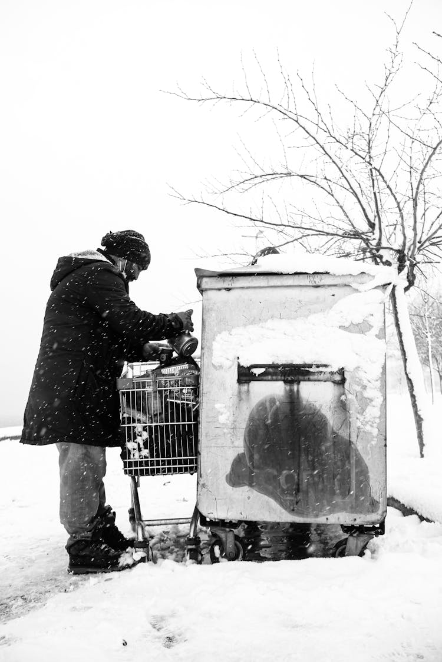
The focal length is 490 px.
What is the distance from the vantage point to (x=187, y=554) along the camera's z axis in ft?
9.20

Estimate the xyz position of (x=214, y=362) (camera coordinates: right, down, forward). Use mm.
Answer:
(-37, 173, 2656)

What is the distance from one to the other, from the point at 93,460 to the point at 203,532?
1082 millimetres

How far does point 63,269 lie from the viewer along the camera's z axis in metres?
2.97

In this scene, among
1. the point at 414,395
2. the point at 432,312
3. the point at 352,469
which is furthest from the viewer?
the point at 432,312

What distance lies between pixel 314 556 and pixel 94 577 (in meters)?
1.22

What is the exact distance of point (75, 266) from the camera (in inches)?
116

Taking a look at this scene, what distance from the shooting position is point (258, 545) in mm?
3025

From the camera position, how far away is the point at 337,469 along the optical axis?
2.55 metres

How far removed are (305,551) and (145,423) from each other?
47.9 inches

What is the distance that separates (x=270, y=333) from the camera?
2637 mm

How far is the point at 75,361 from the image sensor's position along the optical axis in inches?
110

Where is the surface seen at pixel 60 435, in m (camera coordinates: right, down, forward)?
(-0.87, 0.57, 2.66)

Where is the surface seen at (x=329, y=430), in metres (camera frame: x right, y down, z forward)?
(0.57, 0.52, 2.57)

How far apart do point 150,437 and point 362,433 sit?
1.18 metres

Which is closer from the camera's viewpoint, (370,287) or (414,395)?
(370,287)

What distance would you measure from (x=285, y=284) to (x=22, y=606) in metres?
2.08

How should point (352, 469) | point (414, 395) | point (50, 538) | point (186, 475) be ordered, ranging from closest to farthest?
point (352, 469)
point (50, 538)
point (414, 395)
point (186, 475)

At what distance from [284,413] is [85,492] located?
1195mm

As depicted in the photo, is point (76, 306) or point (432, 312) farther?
point (432, 312)

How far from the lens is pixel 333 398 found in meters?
2.58

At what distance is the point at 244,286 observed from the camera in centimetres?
267

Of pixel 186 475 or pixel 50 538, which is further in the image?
pixel 186 475
